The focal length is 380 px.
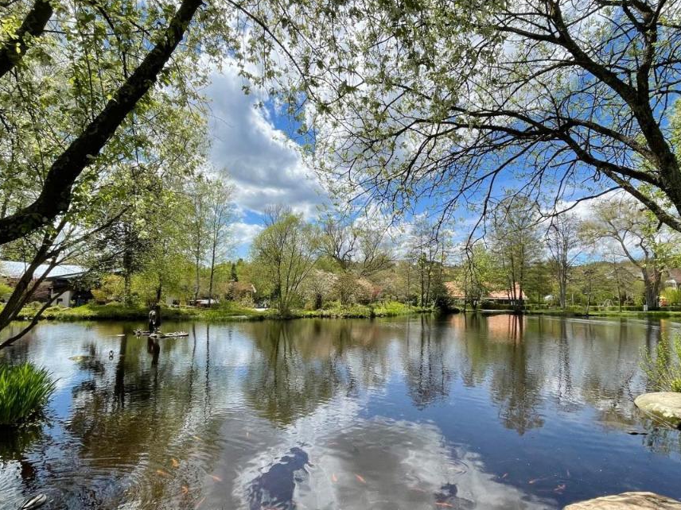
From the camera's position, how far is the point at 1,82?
263 inches

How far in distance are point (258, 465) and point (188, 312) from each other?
3246 centimetres

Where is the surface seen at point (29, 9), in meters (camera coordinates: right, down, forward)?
(-3.76, -2.99, 5.15)

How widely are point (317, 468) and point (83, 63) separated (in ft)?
23.1

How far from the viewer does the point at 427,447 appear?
25.9 ft

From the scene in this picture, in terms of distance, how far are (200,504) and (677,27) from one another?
8.63 metres

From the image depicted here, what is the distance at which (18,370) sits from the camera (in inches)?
395

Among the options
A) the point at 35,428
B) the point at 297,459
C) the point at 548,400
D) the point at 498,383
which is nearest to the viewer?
the point at 297,459

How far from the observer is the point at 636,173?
4229 millimetres

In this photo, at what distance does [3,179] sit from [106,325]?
27714mm

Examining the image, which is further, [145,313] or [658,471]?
[145,313]

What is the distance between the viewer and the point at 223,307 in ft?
136

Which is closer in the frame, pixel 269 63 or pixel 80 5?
pixel 80 5

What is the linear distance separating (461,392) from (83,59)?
12.4 metres

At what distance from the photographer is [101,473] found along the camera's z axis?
22.7ft

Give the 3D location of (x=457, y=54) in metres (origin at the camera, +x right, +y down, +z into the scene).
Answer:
(1.25, -2.08, 3.96)

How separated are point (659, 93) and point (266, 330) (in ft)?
93.2

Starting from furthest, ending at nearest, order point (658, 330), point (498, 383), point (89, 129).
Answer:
point (658, 330) → point (498, 383) → point (89, 129)

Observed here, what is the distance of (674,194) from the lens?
12.8ft

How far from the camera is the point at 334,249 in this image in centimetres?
4943

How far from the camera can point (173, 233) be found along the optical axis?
23208 millimetres

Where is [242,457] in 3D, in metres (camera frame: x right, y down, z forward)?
(-1.90, 4.05, 7.58)

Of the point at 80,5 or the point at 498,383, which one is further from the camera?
the point at 498,383
